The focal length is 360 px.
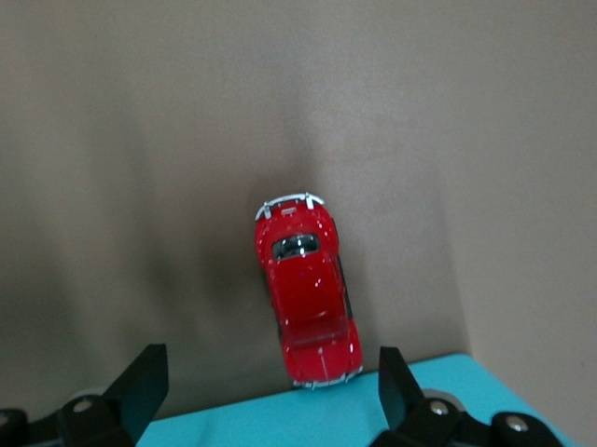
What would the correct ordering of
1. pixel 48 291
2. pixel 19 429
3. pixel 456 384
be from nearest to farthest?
pixel 19 429
pixel 456 384
pixel 48 291

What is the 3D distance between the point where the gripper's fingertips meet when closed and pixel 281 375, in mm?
73

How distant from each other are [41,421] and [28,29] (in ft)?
0.655

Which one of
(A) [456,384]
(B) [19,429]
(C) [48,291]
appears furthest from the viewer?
(C) [48,291]

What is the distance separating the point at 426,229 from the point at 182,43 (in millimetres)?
175

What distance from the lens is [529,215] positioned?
0.216 metres

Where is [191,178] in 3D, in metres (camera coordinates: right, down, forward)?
(-0.063, -0.027, 0.209)

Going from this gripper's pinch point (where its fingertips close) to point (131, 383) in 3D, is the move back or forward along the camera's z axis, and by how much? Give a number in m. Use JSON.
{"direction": "back", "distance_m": 0.045}

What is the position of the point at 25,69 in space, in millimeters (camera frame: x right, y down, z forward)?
(-152, -86, 198)

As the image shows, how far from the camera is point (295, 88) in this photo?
7.95 inches

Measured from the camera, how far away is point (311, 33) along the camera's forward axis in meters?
0.198

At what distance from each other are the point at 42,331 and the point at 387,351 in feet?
0.691

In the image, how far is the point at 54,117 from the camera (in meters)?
0.202

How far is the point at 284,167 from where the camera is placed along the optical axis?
20.9 cm

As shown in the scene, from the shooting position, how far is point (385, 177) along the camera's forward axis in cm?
21.1

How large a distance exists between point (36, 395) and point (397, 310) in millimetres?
235

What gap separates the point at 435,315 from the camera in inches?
8.81

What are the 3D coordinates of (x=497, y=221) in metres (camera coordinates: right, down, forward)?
(0.118, -0.002, 0.216)

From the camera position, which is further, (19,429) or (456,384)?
(456,384)

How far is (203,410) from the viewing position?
230 millimetres

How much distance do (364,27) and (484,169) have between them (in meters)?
0.106

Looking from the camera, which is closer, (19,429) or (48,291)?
(19,429)

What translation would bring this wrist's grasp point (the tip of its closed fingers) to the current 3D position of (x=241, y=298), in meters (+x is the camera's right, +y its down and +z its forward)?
(-0.026, -0.015, 0.056)

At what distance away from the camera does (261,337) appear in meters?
0.224

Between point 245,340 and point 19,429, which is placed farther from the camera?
point 245,340

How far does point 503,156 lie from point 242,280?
17.1 centimetres

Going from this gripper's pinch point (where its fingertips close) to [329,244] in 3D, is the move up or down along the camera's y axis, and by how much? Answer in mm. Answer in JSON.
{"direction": "up", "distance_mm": 50}
